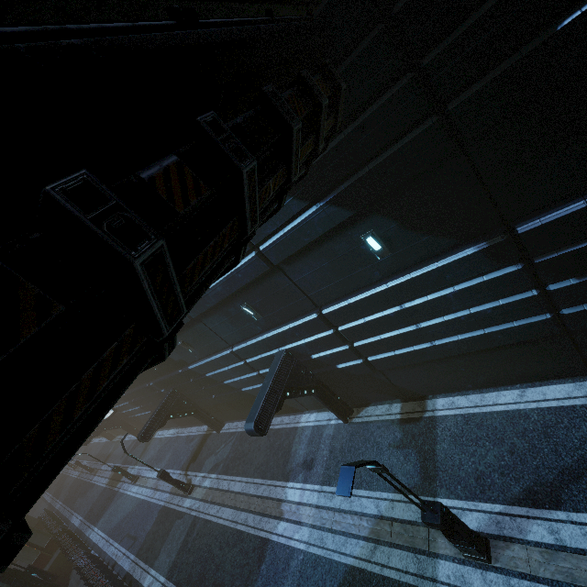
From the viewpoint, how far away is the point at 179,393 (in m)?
20.8

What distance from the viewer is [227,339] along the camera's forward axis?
14.4m

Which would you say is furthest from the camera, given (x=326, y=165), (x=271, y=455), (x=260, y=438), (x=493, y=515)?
(x=260, y=438)

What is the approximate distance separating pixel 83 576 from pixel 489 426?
84.8 ft

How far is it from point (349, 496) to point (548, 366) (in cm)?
798

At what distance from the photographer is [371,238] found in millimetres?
8023

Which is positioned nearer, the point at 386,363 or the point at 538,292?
the point at 538,292

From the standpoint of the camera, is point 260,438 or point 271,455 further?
point 260,438

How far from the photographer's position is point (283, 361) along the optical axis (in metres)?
12.4

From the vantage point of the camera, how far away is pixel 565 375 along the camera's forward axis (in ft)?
29.9

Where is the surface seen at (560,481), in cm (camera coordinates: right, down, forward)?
(703, 493, 771)

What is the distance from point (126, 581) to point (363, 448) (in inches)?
679

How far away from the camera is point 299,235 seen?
28.3ft

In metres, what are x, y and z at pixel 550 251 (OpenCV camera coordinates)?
(5.93, -0.96, 6.76)

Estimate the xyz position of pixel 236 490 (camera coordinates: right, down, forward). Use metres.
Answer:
(-3.18, 10.91, 16.28)

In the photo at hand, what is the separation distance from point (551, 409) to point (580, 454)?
1.36 meters

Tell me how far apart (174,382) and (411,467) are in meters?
15.5

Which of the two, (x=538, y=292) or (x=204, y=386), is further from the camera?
(x=204, y=386)

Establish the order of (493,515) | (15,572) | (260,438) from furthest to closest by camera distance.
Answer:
(15,572) > (260,438) > (493,515)

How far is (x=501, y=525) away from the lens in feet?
26.0

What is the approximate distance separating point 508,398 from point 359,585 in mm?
7673

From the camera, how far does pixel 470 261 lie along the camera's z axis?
7.45 metres

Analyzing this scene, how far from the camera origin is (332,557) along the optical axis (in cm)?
1032
